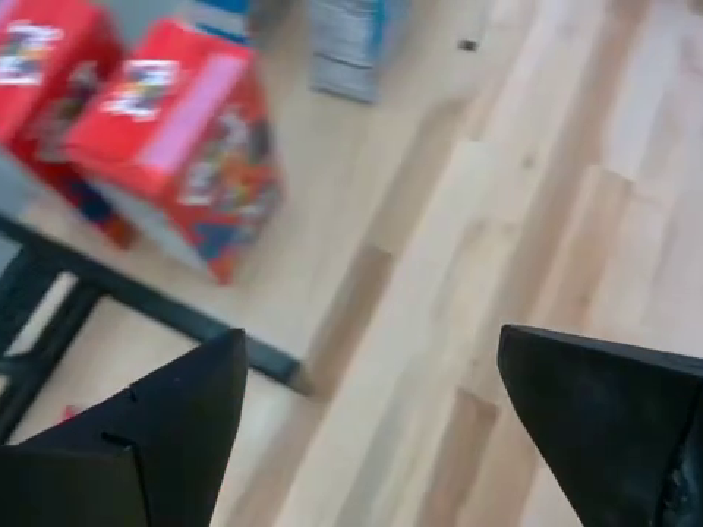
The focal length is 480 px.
The estimated depth of pixel x=306, y=388 from the camera is 40.3 cm.
From the lens, pixel x=56, y=369 is about 39.3 cm away.
In terms of distance to the camera, between pixel x=318, y=376 and pixel x=179, y=249 the larger belongs to pixel x=318, y=376.
The direct distance between pixel x=318, y=376 and pixel x=144, y=63 works out to 29.3 cm.
Along the camera's viewing axis, pixel x=659, y=401 is 6.6 cm out.
The distance from the camera to pixel x=303, y=167 comes out to 30.3 cm.
A string stretched from pixel x=179, y=249 to pixel x=303, y=167 would measure 10.1 cm.
From where the picture was taken, pixel x=144, y=63 is about 17.8 cm away.
